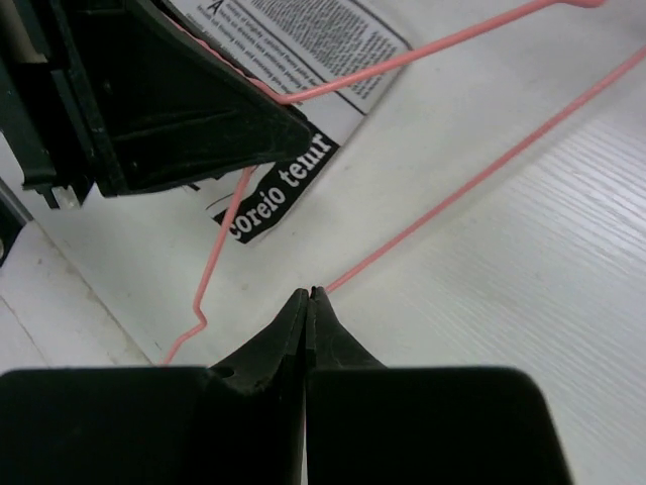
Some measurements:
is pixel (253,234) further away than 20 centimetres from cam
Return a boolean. true
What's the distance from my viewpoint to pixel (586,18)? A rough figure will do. Approximately 24 centimetres.
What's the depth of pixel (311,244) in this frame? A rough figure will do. The depth is 30 centimetres.
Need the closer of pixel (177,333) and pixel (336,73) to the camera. Should be pixel (336,73).
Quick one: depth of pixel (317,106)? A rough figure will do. It's 27 centimetres away.
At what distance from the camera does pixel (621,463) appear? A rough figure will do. I'd estimate 22 centimetres.
